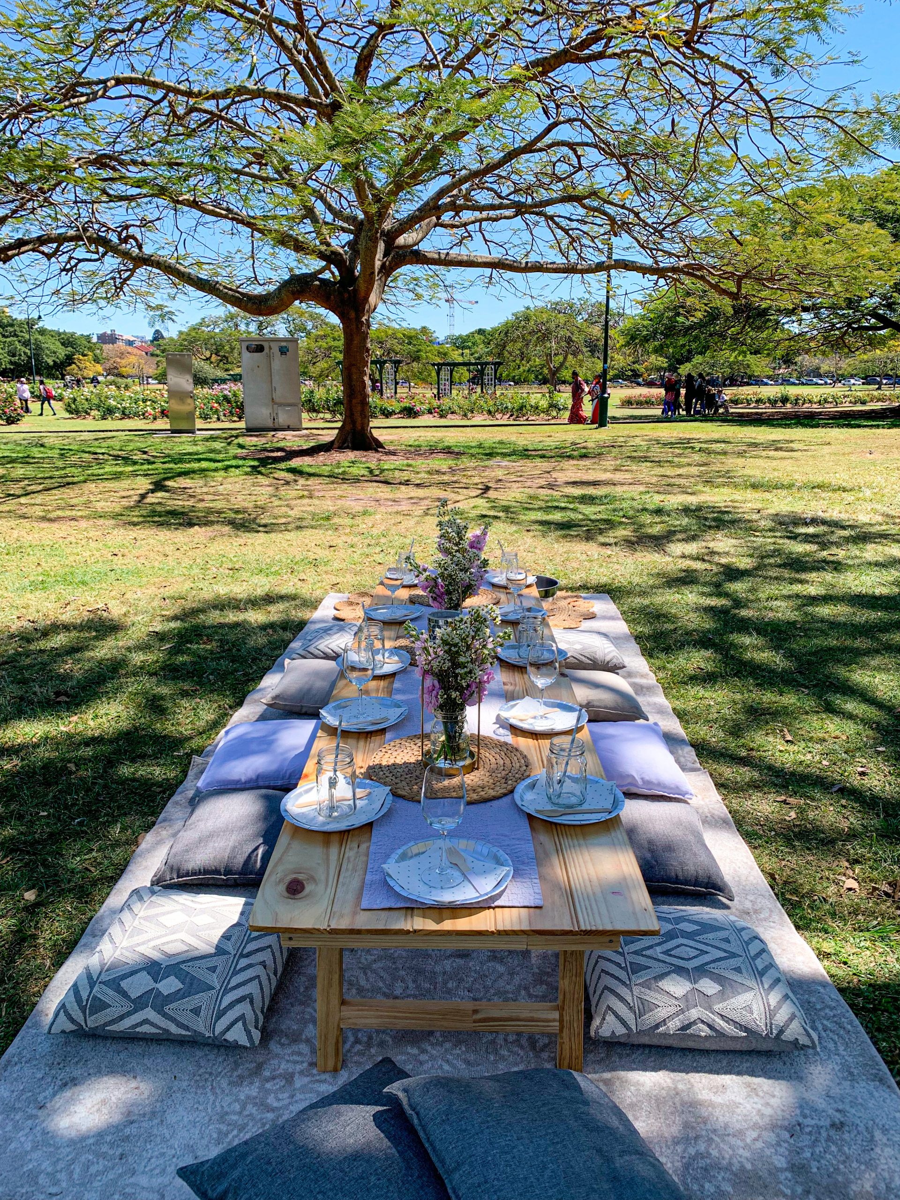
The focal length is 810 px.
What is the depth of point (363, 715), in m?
3.203
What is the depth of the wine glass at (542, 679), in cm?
302.3
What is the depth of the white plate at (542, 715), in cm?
318.0
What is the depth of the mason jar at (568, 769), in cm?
256.6
